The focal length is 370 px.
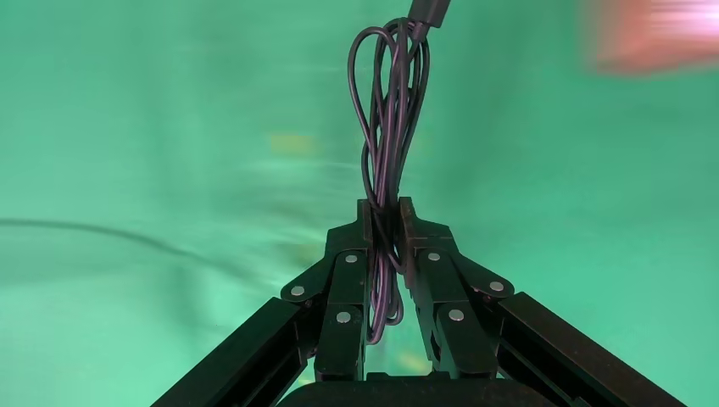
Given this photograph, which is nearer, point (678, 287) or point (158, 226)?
point (158, 226)

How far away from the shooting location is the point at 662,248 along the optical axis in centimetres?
26.3

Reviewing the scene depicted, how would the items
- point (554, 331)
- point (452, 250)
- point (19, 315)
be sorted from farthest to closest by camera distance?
point (19, 315)
point (452, 250)
point (554, 331)

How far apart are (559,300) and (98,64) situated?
0.305m

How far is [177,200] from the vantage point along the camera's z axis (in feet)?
0.644

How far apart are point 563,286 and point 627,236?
2.31 inches

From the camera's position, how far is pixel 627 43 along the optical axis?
0.783ft

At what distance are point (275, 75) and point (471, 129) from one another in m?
0.119

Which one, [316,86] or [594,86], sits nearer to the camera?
[316,86]

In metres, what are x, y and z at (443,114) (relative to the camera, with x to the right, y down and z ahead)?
(0.049, -0.055, 0.220)

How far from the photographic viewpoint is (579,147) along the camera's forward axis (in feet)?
0.790

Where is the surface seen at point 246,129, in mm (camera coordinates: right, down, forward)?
(-62, -42, 199)

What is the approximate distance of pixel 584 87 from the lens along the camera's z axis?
0.237 m

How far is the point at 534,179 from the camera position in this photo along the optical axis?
9.32 inches

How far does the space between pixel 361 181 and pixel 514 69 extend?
0.385 feet

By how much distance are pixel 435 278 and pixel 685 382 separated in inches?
12.30

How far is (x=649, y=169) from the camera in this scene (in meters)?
0.253

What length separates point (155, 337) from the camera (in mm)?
202

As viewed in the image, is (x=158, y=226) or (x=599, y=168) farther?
(x=599, y=168)

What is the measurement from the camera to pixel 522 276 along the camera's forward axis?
0.797ft

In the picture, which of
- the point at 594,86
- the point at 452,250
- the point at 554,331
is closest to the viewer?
the point at 554,331

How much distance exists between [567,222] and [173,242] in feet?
0.798

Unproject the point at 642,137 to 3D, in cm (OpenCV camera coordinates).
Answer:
(19.1, -4.8, 24.9)
